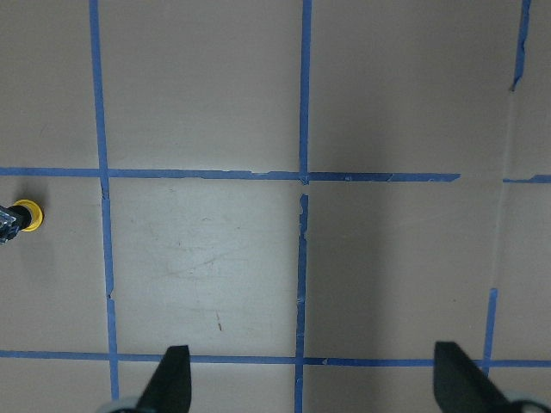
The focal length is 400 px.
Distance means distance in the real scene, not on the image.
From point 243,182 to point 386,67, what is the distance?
213 mm

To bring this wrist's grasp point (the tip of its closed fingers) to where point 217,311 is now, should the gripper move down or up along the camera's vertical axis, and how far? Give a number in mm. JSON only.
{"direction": "down", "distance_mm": 73}

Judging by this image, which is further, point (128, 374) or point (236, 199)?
point (128, 374)

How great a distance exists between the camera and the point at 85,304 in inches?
19.98

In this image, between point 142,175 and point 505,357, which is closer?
point 142,175

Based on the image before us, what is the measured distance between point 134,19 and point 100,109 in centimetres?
11.0

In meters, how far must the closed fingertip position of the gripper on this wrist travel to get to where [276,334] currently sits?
0.367

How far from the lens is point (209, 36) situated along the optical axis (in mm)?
455

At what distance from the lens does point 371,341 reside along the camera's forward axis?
0.512 meters

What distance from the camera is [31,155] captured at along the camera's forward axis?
478 mm

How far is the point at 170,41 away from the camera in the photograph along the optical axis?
456 millimetres

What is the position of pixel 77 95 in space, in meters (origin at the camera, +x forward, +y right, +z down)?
(0.467, -0.235, -0.132)

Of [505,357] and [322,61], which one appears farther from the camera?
[505,357]

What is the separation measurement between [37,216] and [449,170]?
49.9 cm

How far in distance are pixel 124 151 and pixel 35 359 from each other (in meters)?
0.301

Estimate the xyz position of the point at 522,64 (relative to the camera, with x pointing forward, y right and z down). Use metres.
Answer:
(0.456, 0.280, -0.165)

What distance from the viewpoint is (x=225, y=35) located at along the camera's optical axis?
0.455 metres

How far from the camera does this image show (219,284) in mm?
502

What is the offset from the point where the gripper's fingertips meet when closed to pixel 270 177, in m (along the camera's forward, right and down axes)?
(0.320, -0.021, -0.094)

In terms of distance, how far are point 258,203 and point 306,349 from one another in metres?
0.200

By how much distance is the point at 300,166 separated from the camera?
1.566ft

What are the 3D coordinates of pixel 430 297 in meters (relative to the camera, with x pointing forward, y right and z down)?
(0.502, 0.191, 0.112)

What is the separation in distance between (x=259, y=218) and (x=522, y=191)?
0.318m

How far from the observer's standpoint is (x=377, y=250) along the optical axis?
0.493m

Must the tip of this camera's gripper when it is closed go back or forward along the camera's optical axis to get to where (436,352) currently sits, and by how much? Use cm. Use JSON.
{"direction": "back", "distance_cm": 2.0}
